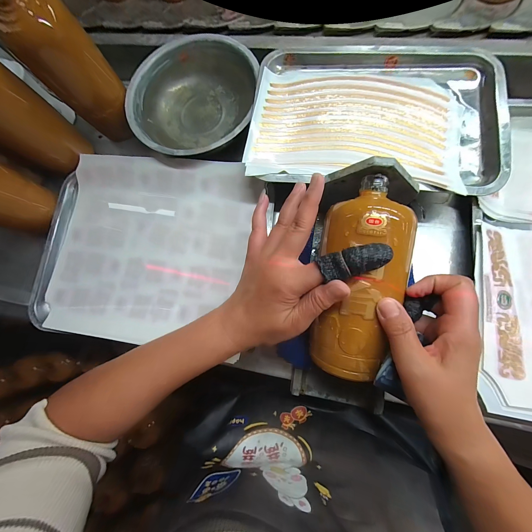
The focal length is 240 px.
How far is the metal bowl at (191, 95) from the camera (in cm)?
36.5
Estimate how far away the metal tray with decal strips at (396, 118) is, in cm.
30.5
